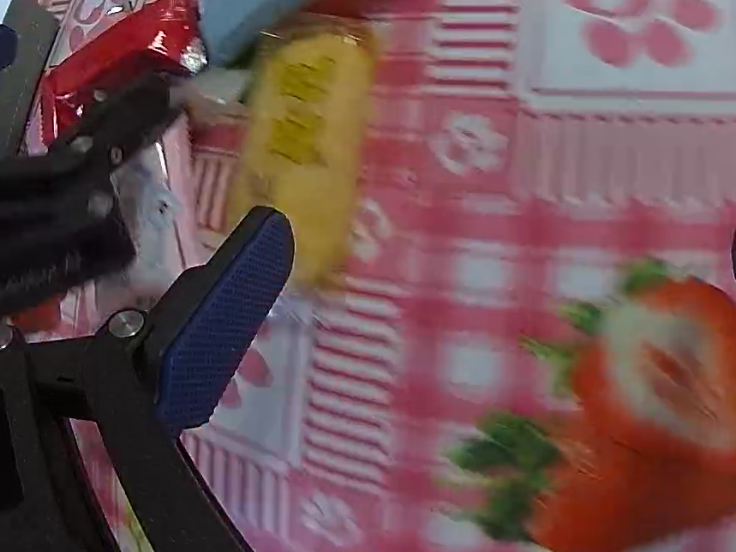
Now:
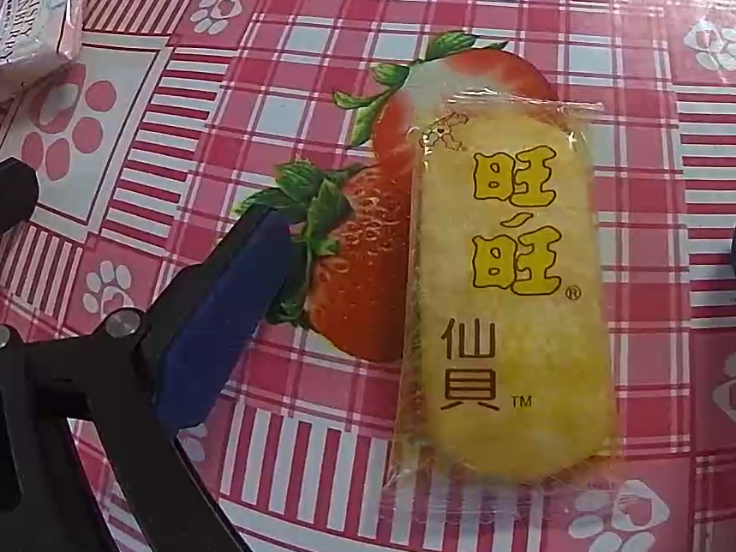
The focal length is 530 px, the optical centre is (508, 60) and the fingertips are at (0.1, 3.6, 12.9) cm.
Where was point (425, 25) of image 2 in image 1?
[613, 250]
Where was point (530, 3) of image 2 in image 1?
[727, 213]
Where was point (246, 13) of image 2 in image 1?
[398, 233]
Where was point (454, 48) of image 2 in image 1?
[650, 283]
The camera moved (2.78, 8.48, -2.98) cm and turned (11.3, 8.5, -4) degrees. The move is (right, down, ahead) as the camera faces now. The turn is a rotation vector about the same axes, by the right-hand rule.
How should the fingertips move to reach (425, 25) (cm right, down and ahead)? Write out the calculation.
Match in image 1: (613, 250)
Lens distortion: small
With the camera's turn undone = (613, 250) rotated by (-11.3, -8.5, 4) degrees = (521, 379)
Shift in y = 379 - 25 = 354 px
Pixels from centre = 379 - 60 = 319 px
Depth = (focal length · move down - pixels from centre · move ahead) / shift = (530 · 8.48 - 319 · (-2.98)) / 354 = (4494.4 - (-950.62)) / 354 = 5445.02 / 354 = 15.4 cm
Right of the camera = (x - centre x) · depth / focal length = (425 - 508) · 15.4 / 530 = -2.4 cm
Down from the camera = (y - centre y) · depth / focal length = (25 - 60) · 15.4 / 530 = -1.0 cm
Offset = (right, down, depth) - fingertips = (-2.4, -1.0, 15.4) - (0.1, 3.6, 12.9) = (-2.5, -4.6, 2.5) cm
Between the fingers? no
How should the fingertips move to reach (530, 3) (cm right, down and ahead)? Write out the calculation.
Match in image 1: (727, 213)
Lens distortion: large, but it mostly cancels out here
With the camera's turn undone = (727, 213) rotated by (-11.3, -8.5, 4) degrees = (638, 337)
Shift in y = 337 - 3 = 334 px
Pixels from centre = 337 - 60 = 277 px
Depth = (focal length · move down - pixels from centre · move ahead) / shift = (530 · 8.48 - 277 · (-2.98)) / 334 = (4494.4 - (-825.46)) / 334 = 5319.86 / 334 = 15.9 cm
Right of the camera = (x - centre x) · depth / focal length = (530 - 508) · 15.9 / 530 = 0.7 cm
Down from the camera = (y - centre y) · depth / focal length = (3 - 60) · 15.9 / 530 = -1.7 cm
Offset = (right, down, depth) - fingertips = (0.7, -1.7, 15.9) - (0.1, 3.6, 12.9) = (0.6, -5.3, 3.0) cm
Between the fingers? no
